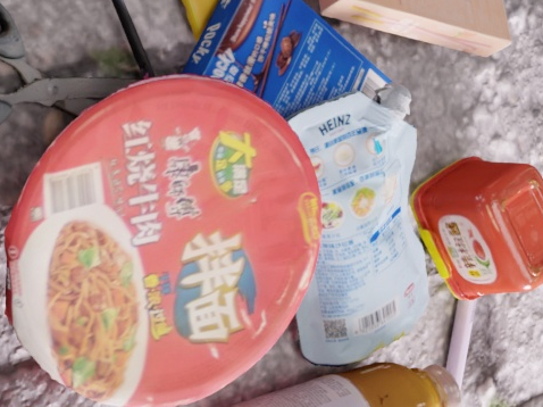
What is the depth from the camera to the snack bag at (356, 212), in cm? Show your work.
Opposite edges: (347, 94), (365, 359)
True size across the view ≈ 17.4 cm
Size in pixels = √((365 - 347)² + (359 - 94)²) = 266 px
Focal length ≈ 1040 px
Distance = focal length · true size / size in pixels = 1040 · 17.4 / 266 = 68.0 cm
